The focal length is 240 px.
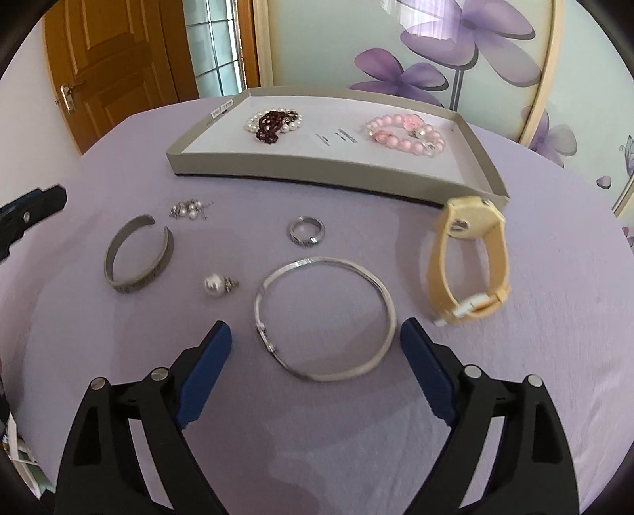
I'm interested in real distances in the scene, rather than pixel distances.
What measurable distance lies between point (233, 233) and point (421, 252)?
0.406 feet

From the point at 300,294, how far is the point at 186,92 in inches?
74.78

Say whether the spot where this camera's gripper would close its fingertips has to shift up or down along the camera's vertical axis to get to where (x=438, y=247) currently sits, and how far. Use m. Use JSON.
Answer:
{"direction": "up", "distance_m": 0.042}

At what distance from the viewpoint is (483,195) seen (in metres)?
0.145

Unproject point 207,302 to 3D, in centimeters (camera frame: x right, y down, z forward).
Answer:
(-6.2, 2.5, 12.8)

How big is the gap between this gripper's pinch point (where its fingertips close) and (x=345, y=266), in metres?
0.037

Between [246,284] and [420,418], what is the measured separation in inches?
4.64

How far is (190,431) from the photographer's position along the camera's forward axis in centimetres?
8.6

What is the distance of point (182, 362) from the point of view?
0.076 metres

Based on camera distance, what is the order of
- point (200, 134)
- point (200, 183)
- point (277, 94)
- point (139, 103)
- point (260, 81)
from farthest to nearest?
point (139, 103), point (260, 81), point (277, 94), point (200, 134), point (200, 183)

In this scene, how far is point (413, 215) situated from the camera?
165 millimetres

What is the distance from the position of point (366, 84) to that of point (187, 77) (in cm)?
148.8

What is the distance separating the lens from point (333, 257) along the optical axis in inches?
5.73

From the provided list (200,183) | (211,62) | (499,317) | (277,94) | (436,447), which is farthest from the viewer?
(211,62)

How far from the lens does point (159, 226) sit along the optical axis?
6.44 inches

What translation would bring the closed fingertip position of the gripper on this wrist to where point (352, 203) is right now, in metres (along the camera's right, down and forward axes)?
(0.025, -0.076, 0.043)

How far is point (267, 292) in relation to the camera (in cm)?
13.2

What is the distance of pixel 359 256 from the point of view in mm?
146

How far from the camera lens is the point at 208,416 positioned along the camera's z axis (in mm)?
92

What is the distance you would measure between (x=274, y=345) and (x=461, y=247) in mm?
137

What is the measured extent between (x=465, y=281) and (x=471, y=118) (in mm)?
687

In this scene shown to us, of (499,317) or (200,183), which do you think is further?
(200,183)

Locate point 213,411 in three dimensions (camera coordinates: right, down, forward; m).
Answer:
(-0.050, 0.075, 0.094)

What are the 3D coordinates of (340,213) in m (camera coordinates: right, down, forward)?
(0.017, -0.031, 0.167)

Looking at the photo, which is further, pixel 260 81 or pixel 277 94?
pixel 260 81

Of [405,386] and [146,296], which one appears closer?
[405,386]

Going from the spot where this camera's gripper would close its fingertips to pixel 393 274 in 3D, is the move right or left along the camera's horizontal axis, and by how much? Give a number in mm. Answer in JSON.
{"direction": "right", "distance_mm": 44}
